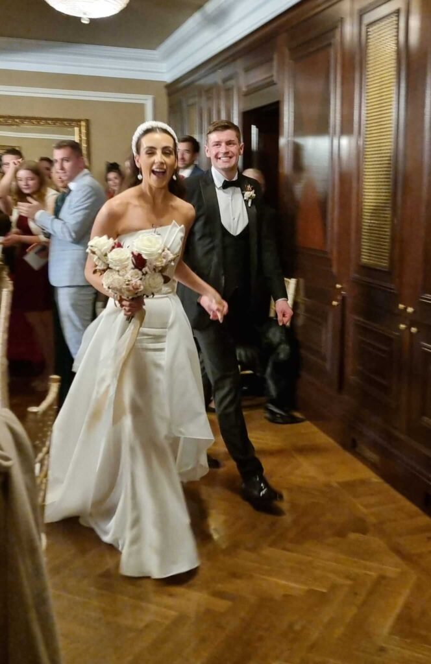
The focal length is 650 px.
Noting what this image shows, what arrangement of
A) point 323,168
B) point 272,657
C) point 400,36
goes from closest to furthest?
point 272,657 < point 400,36 < point 323,168

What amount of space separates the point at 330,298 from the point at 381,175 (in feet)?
2.68

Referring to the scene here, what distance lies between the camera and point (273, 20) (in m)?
4.11

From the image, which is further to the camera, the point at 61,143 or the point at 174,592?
the point at 61,143

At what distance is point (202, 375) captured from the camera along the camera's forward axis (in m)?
3.47

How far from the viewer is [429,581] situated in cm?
228

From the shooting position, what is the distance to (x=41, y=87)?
6.52 metres

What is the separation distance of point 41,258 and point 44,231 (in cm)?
40

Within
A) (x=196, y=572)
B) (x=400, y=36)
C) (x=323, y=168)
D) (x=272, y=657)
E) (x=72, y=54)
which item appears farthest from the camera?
(x=72, y=54)

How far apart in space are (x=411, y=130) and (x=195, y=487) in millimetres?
1878

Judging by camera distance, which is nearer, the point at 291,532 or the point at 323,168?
the point at 291,532

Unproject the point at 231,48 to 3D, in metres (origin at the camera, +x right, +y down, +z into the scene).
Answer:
(0.12, -2.14, 4.86)

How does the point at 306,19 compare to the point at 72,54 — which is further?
the point at 72,54

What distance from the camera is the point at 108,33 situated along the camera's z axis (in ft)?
19.1

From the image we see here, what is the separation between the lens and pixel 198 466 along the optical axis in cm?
289

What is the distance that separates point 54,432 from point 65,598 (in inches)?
29.9

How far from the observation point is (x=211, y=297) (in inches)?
107

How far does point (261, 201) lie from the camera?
3295 mm

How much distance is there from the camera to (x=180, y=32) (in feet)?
18.6

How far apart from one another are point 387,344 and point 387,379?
0.17 meters

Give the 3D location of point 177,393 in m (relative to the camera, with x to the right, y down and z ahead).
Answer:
(-0.15, 0.24, 2.54)

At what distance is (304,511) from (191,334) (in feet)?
3.06

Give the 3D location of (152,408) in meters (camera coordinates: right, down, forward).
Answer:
(-0.23, 0.29, 2.40)
